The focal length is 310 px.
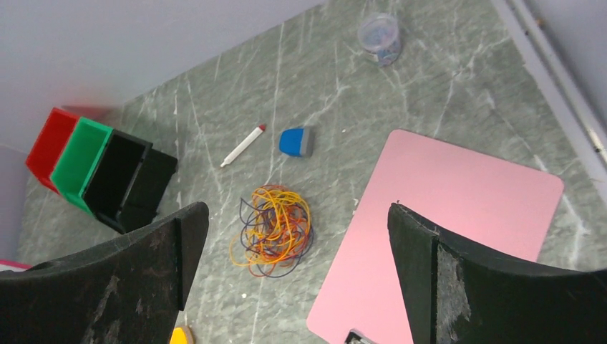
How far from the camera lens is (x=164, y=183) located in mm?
601

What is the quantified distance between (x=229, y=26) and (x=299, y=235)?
0.425 metres

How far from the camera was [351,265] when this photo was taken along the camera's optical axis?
431 millimetres

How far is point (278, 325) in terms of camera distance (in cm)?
44.9

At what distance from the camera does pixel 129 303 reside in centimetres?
8.4

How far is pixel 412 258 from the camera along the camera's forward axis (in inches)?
4.38

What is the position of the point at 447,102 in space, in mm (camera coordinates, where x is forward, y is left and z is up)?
(444, -198, 98)

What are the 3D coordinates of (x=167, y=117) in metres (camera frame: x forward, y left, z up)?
(0.662, 0.303, 0.113)

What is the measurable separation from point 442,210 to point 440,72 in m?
0.207

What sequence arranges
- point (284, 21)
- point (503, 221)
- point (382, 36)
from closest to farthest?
point (503, 221) → point (382, 36) → point (284, 21)

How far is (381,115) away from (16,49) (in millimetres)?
663

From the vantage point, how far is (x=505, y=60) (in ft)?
1.407

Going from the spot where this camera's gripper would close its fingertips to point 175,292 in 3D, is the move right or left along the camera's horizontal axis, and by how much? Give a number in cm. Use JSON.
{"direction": "left", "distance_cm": 4.2}

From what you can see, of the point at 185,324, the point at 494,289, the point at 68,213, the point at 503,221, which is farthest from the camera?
the point at 68,213

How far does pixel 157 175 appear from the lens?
0.577 m

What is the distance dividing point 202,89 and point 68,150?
30.4cm

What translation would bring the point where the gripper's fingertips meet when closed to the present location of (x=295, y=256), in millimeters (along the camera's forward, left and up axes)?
(315, 15, -109)

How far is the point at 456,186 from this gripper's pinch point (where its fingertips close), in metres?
0.326

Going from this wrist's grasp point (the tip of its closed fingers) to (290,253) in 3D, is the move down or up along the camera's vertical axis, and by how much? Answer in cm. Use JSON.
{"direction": "down", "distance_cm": 9.9}

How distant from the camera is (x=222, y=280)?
505 millimetres

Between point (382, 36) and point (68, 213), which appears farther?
point (68, 213)

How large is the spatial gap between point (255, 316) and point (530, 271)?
468 mm

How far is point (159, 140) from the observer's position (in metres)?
0.653

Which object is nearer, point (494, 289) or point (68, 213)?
point (494, 289)

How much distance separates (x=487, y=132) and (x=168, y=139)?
0.579 metres

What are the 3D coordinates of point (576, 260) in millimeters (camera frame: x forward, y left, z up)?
(342, -298, -100)
